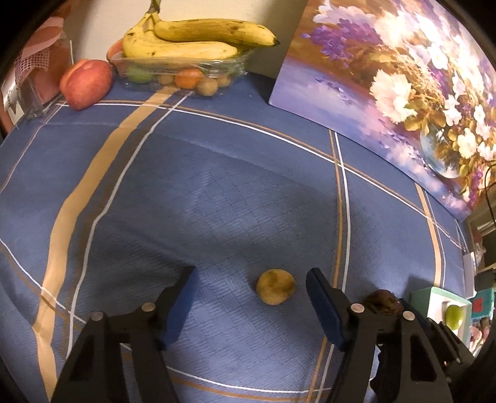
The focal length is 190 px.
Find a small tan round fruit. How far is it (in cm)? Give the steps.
Position in the image: (276, 284)
Endpoints: (261, 299), (288, 272)
Size in the image = sqrt((288 - 261)^2 + (299 - 272)^2) = 38 px
True size: about 2.5 cm
Distance = focal length * true size / size in the image = 190 * 2.5 / 38 = 12.5 cm
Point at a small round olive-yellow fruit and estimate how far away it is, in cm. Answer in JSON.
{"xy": [223, 81], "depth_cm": 19.6}
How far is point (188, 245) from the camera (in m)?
0.127
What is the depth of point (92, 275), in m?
0.099
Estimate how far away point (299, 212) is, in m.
0.157
